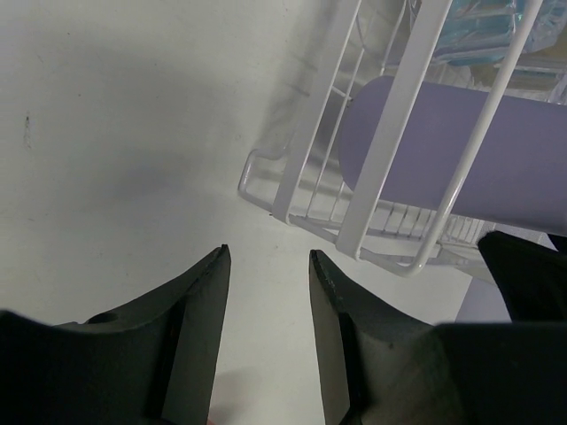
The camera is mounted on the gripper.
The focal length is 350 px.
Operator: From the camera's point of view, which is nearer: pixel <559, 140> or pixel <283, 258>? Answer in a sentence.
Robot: Pixel <559, 140> is closest.
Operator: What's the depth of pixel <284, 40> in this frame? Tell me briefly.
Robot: Around 9.1 inches.
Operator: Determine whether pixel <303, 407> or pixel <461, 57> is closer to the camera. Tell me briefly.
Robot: Should be pixel <461, 57>.
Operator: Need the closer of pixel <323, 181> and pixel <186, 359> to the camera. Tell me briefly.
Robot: Pixel <186, 359>, it seems.
